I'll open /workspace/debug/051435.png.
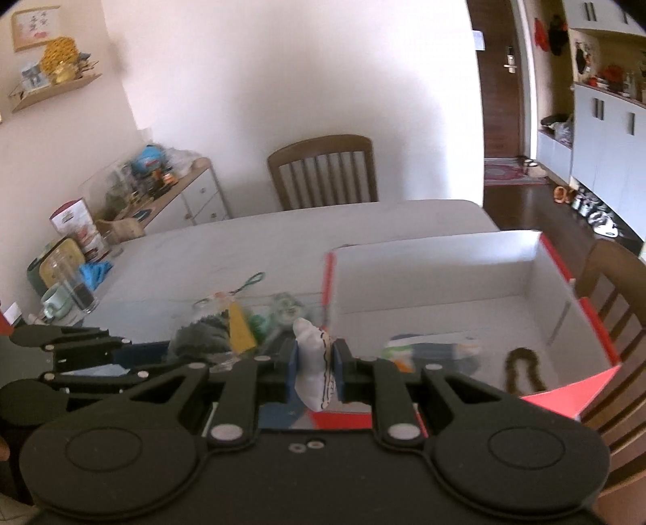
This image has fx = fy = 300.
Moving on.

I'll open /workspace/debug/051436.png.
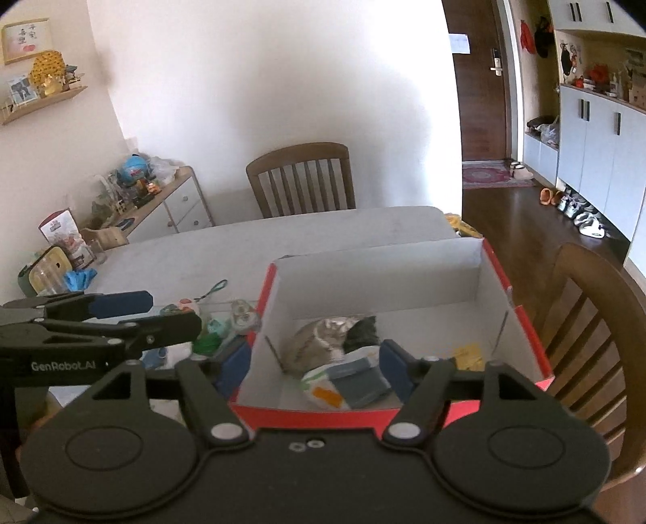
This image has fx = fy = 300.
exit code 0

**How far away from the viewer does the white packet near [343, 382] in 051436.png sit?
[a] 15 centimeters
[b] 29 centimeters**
b

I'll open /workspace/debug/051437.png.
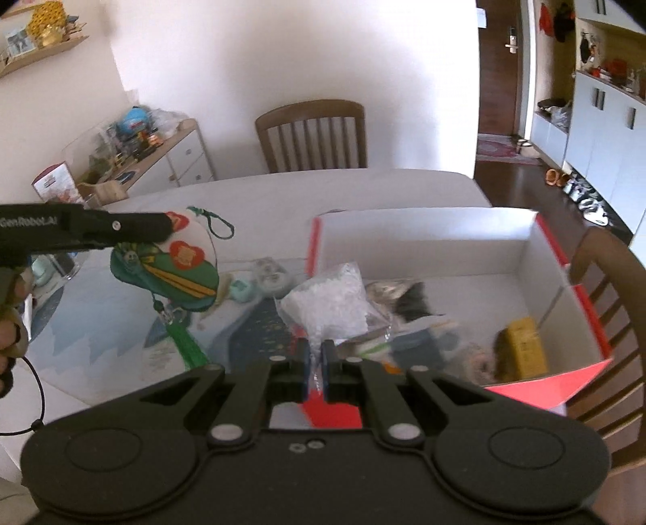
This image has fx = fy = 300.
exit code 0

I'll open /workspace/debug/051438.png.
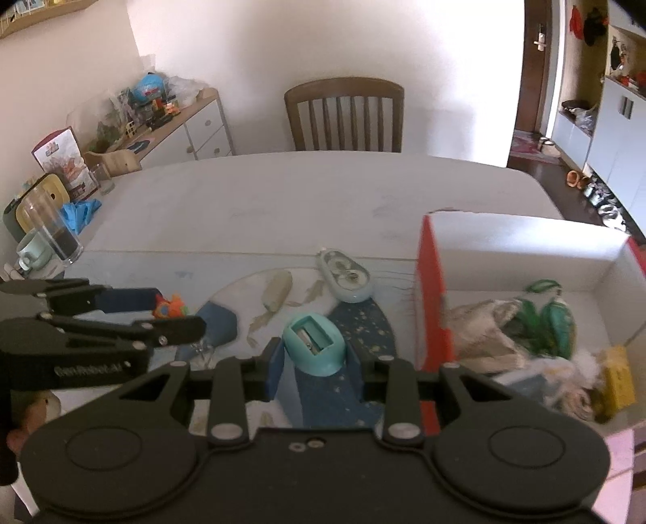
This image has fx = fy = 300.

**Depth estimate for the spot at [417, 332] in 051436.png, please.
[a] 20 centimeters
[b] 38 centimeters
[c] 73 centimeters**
b

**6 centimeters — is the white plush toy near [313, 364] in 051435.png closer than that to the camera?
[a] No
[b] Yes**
a

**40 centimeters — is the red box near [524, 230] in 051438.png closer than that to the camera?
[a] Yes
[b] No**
a

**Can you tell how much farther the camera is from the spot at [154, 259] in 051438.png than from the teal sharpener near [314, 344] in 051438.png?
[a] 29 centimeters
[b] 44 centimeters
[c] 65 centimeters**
a

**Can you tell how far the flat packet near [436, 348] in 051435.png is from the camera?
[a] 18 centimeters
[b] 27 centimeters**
b

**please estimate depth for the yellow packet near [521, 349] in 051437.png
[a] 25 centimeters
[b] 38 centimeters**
a

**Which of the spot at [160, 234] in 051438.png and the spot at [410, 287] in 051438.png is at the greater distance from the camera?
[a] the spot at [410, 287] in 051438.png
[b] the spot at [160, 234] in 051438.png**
b

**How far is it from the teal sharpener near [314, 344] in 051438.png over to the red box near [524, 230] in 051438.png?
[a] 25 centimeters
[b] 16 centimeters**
a

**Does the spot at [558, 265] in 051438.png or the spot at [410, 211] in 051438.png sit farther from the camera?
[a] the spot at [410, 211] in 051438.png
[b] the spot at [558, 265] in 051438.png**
a

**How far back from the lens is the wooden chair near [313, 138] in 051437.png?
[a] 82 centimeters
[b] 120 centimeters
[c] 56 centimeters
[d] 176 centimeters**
b

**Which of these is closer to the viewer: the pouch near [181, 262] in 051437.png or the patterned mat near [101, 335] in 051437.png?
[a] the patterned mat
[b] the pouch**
b

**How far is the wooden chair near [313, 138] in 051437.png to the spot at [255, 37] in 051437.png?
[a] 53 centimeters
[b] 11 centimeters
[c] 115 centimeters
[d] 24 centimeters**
a

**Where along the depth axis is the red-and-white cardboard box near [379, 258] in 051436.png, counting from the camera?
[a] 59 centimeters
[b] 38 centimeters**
b

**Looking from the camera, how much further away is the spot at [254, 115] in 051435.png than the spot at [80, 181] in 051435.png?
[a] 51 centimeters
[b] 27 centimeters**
b

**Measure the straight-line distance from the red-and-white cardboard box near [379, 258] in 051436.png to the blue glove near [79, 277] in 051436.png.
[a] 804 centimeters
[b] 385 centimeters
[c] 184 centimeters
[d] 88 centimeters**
d

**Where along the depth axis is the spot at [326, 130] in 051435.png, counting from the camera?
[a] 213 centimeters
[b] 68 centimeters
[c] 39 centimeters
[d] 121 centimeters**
d

